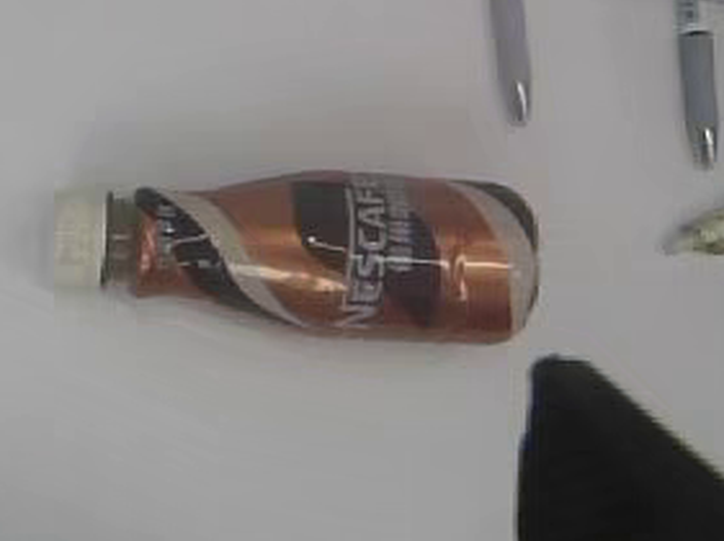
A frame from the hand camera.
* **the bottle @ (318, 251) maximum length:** 16.0 centimetres
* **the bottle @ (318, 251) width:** 5.1 centimetres
